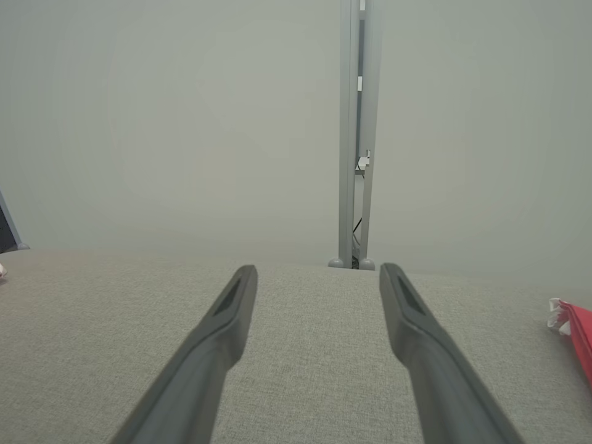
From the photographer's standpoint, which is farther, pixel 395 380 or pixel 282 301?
pixel 282 301

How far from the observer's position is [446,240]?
671 millimetres

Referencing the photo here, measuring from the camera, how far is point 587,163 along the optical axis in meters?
0.550

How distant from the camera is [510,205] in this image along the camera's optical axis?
61.2cm

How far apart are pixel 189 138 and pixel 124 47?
0.726ft

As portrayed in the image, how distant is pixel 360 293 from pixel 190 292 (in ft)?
0.701

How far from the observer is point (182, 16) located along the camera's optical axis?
2.107ft

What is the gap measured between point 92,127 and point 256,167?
0.414 metres

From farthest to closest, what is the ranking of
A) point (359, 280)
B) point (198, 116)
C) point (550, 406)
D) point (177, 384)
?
point (198, 116) → point (359, 280) → point (550, 406) → point (177, 384)

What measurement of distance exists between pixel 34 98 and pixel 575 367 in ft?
3.653

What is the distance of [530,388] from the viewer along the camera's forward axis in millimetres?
220

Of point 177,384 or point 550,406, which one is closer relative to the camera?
point 177,384

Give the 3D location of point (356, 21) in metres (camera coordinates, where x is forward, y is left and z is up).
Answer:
(0.585, -0.114, 0.374)

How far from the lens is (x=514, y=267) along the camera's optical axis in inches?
25.52

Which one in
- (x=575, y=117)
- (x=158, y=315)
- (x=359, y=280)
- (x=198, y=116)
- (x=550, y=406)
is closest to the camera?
(x=550, y=406)

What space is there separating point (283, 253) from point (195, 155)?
0.310 m

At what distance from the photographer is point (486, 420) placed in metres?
0.051

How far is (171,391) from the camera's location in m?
0.060

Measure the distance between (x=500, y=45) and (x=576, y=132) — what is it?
21.9 centimetres

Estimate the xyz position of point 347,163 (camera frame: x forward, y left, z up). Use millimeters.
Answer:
(669, -112, 128)

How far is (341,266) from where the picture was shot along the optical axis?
744mm

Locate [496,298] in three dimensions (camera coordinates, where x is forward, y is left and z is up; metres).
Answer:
(0.355, -0.249, -0.095)

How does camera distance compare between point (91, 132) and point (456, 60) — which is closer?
point (456, 60)
